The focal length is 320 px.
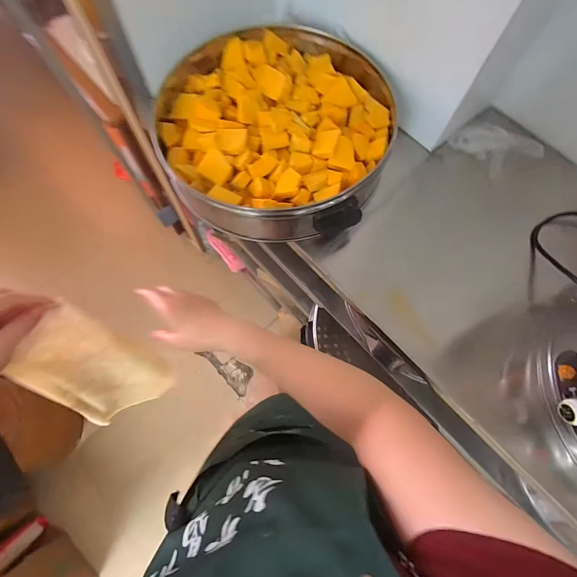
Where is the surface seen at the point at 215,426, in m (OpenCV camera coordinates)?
(-0.320, 0.602, 1.378)

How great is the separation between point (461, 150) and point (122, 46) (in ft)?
2.58

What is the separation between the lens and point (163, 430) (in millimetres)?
1302

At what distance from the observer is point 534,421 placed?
0.60 m

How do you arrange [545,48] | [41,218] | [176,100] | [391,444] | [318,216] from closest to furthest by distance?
[391,444] → [318,216] → [176,100] → [545,48] → [41,218]

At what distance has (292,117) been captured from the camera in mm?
666

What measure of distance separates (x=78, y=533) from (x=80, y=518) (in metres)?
0.05

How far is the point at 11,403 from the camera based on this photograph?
0.98 metres

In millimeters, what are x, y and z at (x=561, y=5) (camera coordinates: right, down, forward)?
(692, -717, 800)

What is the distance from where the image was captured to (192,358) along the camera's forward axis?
1368mm

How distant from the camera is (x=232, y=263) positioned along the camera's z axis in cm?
134.9

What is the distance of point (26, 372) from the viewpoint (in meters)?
0.36

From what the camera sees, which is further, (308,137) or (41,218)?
(41,218)

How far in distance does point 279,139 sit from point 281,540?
2.177 feet

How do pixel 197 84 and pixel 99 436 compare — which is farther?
pixel 99 436

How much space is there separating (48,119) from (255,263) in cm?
157.0

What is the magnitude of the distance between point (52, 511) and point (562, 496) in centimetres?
153.2

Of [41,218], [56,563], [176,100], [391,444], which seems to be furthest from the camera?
[41,218]

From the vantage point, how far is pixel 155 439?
1.28 metres

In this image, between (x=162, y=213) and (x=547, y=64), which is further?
(x=162, y=213)

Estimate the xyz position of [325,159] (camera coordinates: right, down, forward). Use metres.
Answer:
(0.076, -0.264, 0.646)

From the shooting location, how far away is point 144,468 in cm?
125.6

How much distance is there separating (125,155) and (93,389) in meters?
0.86
